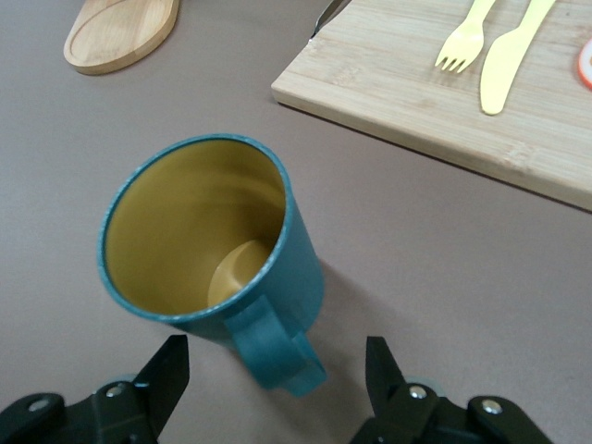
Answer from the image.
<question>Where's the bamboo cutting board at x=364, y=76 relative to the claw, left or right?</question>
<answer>right</answer>
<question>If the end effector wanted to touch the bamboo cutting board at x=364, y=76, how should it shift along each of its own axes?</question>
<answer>right: 6.0 cm, up: 16.5 cm and forward: 12.1 cm</answer>
